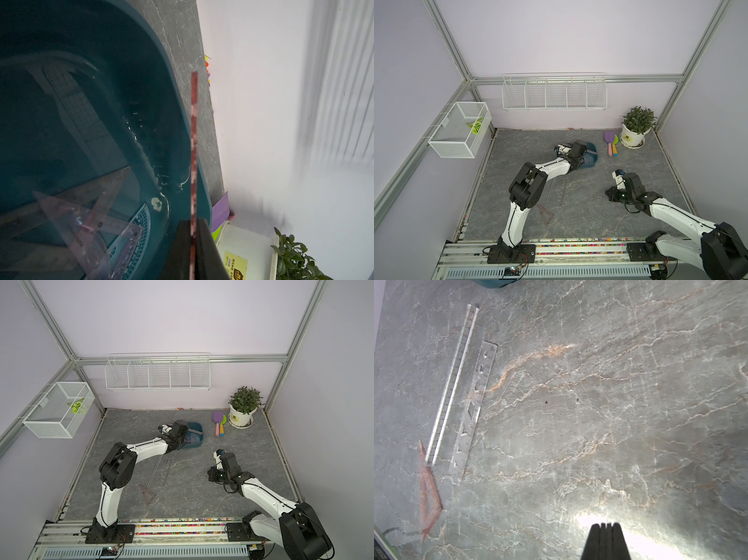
| the stencil ruler at (x=474, y=402) distance from viewpoint (centimetres) | 28.1 |
| point (x=715, y=325) distance from viewpoint (centimetres) | 11.7 |
| the reddish triangle at (x=429, y=491) distance from viewpoint (centimetres) | 33.1 |
